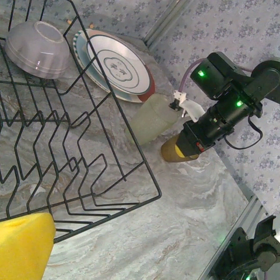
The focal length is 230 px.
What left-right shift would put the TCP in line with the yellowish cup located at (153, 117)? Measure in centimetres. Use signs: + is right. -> -2.9
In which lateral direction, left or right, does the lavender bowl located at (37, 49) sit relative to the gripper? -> left
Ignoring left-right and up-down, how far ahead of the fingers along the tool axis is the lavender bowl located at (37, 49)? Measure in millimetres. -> 358
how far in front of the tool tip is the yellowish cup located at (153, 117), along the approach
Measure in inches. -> 15.0
